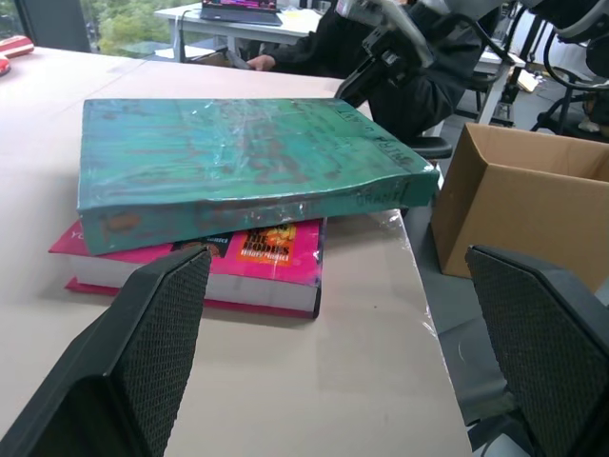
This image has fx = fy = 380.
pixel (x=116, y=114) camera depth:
0.32 m
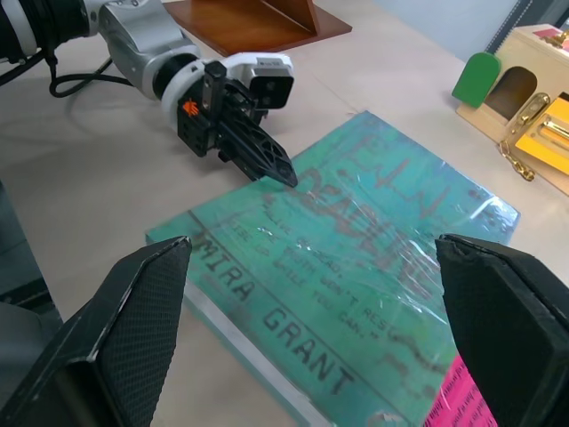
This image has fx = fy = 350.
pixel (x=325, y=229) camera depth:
0.22 m
